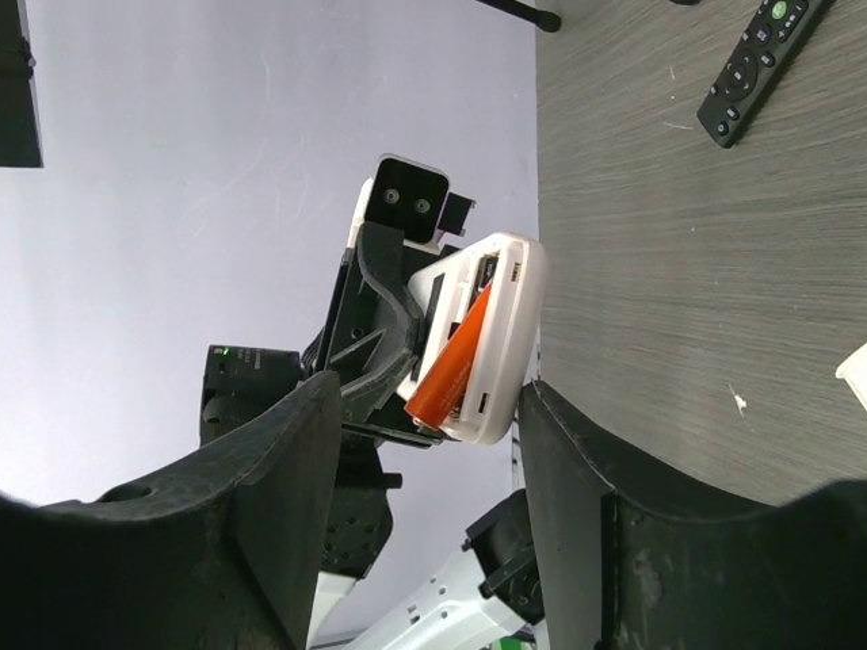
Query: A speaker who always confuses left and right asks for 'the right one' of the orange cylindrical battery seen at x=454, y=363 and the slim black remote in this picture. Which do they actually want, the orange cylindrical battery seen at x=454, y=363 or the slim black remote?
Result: the orange cylindrical battery
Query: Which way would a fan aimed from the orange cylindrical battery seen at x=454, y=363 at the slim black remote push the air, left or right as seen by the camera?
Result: right
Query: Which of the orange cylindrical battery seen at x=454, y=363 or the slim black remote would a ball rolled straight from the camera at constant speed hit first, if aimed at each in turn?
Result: the orange cylindrical battery
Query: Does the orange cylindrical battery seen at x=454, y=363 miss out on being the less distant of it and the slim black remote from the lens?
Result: no
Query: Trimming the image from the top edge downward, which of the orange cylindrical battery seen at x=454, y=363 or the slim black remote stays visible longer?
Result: the orange cylindrical battery
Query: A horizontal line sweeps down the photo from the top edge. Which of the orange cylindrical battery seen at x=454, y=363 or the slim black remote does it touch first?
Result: the slim black remote
